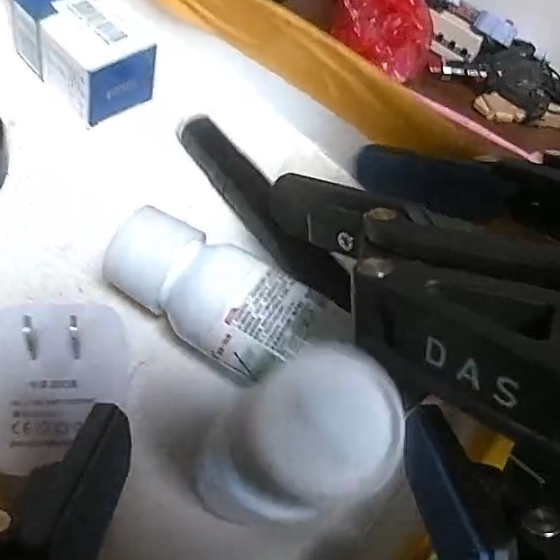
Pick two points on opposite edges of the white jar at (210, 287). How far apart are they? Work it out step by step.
Actual size ~ 3.2 cm
Opposite edges: (179, 336), (236, 248)
Size in pixels = sqrt((236 - 179)**2 + (336 - 248)**2) = 105 px
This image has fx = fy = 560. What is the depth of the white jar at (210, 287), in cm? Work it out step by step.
Distance = focal length * actual size / size in pixels = 560 * 3.2 / 105 = 17.1 cm
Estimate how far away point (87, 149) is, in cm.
21.2
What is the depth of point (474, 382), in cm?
8.9
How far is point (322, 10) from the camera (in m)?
1.05
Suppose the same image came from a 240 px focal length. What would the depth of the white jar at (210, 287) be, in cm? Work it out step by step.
Distance = focal length * actual size / size in pixels = 240 * 3.2 / 105 = 7.3 cm
